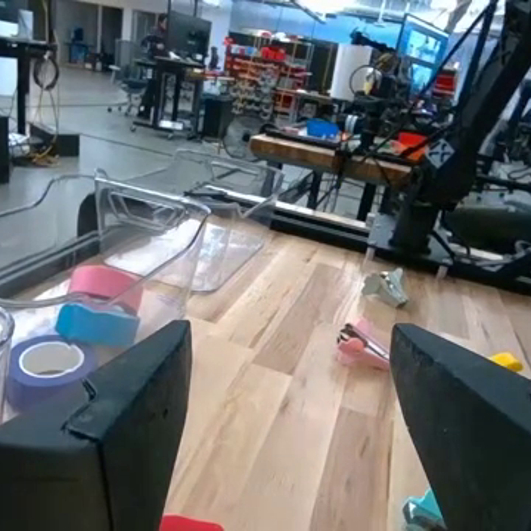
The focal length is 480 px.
Input: Moving the center of a region of interest from the purple tape roll at <52, 362> over to the pink stapler remover, is the horizontal move to the left or right?
Output: Right
Input: Should I tell a person facing the camera to turn to their right from the blue tape roll at <89, 325> to find the pink stapler remover?
Output: No
Input: Tapping the purple tape roll at <52, 362> on its left edge sends it which way, toward the centre or away from the centre of the image?
Output: Toward the centre
